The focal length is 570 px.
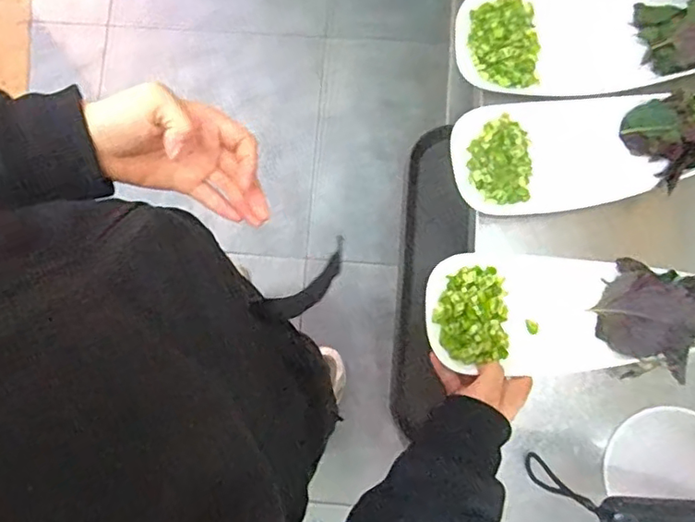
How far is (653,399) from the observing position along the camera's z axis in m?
0.641

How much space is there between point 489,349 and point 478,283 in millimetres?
68

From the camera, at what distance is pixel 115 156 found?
42.8 centimetres

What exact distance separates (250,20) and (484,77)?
1091 millimetres

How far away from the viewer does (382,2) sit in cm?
154.0

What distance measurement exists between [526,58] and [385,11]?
3.218ft

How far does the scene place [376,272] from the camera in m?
1.400

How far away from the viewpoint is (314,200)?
4.829ft

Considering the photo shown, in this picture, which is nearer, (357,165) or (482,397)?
(482,397)

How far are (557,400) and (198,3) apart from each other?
141.1cm

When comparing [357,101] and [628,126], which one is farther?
[357,101]

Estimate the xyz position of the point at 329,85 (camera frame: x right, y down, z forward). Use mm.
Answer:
(-51, -469, 1534)

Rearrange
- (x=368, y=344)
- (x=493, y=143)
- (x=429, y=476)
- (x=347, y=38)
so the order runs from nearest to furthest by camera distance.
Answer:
(x=429, y=476), (x=493, y=143), (x=368, y=344), (x=347, y=38)

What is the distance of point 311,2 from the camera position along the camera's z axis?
1.557m

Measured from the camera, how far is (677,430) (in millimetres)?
611

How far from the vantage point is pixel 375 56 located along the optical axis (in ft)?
5.007

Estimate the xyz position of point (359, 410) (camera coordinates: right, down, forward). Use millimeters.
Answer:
(27, 355, 1357)

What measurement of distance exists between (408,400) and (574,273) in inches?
12.66

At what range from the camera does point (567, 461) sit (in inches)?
24.64

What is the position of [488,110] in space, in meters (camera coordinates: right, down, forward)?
(0.158, -0.169, 0.650)

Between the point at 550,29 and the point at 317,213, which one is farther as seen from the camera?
the point at 317,213

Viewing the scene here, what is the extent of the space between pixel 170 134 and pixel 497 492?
0.402 metres

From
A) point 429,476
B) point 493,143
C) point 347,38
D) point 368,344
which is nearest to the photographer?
point 429,476
